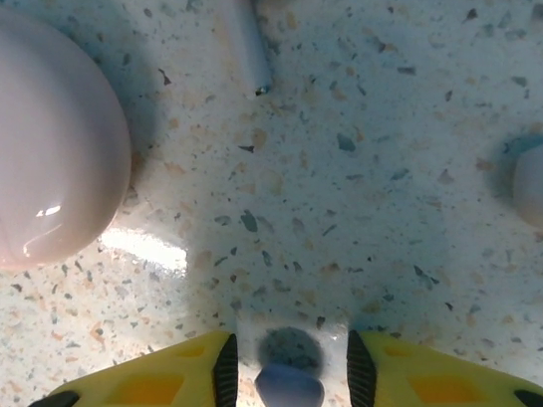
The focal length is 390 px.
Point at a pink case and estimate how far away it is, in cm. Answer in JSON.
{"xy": [36, 152], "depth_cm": 6.5}
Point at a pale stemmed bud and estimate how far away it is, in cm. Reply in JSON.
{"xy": [248, 28], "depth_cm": 7.0}
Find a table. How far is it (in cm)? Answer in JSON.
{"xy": [395, 262], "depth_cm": 8.5}
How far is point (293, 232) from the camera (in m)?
0.085
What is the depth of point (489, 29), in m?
0.069
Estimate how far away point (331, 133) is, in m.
0.078
